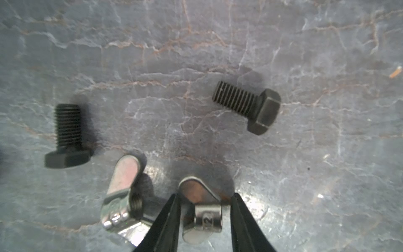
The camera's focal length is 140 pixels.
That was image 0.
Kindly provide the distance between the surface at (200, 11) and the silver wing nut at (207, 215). 11.6 centimeters
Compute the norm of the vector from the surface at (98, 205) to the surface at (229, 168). 9.3 centimeters
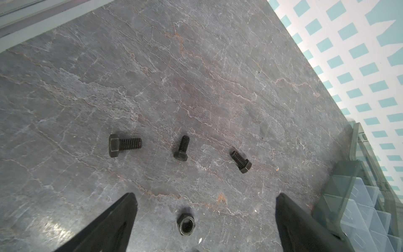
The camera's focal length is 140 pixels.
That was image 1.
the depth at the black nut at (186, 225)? 18.8 centimeters
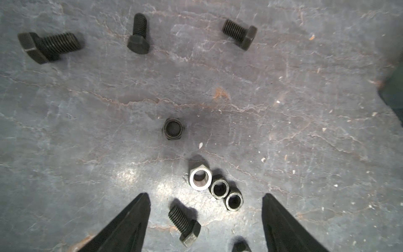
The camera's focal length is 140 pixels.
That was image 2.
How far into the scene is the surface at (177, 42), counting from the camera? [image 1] 23.7 centimeters
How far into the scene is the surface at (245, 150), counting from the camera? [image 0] 9.4 centimeters
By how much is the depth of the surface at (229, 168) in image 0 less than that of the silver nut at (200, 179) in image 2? 6.3 centimeters
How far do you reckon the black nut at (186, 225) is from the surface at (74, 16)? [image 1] 29.0 centimeters
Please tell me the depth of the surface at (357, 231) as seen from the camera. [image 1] 30.4 centimeters
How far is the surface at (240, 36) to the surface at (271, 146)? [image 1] 23.1 centimeters
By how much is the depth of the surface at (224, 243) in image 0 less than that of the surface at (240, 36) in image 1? 20.5 centimeters
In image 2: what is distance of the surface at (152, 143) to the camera 14.9 centimeters
